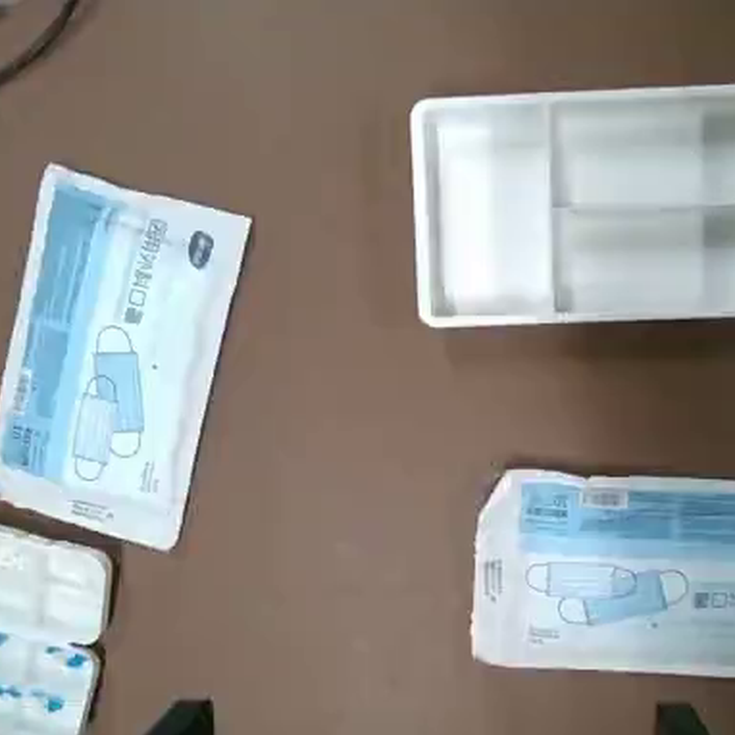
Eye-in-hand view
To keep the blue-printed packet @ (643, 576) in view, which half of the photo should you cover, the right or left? left
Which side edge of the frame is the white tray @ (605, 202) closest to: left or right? right
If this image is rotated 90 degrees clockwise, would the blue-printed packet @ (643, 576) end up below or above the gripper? below
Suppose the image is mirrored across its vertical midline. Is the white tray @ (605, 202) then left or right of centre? left
